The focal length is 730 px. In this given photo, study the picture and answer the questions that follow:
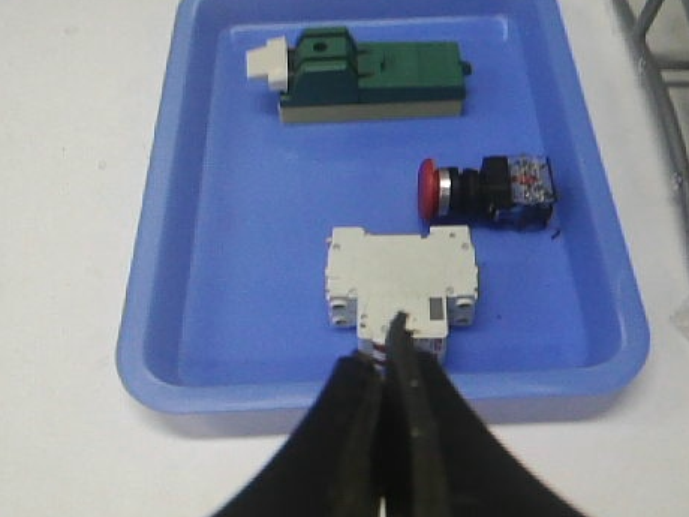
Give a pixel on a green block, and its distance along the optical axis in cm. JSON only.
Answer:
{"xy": [367, 75], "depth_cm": 45.9}

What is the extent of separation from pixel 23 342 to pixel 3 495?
81 millimetres

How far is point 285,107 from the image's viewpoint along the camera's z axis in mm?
468

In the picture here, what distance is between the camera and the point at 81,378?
0.397 metres

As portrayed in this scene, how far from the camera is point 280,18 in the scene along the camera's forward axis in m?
0.526

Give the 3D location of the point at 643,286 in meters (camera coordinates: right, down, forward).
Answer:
(0.167, 0.016, 0.406)

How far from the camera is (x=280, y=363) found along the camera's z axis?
1.281 feet

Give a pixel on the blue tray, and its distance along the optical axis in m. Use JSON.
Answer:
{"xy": [202, 357], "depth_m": 0.394}

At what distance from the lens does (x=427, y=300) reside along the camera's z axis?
36.4 cm

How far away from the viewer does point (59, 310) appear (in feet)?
1.376

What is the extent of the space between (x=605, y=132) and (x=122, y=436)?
0.340 m

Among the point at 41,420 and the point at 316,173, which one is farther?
the point at 316,173

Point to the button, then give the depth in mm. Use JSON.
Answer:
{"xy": [490, 189], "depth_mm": 405}

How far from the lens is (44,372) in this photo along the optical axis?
1.313 ft

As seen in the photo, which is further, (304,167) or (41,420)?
(304,167)

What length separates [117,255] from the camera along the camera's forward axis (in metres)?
0.437

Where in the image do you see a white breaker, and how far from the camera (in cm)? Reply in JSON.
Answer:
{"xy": [400, 279], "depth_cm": 37.1}

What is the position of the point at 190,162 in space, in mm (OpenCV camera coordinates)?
(-93, -59, 452)

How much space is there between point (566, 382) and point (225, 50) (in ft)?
1.081

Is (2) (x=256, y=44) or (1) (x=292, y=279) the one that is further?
(2) (x=256, y=44)

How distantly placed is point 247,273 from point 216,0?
214 millimetres
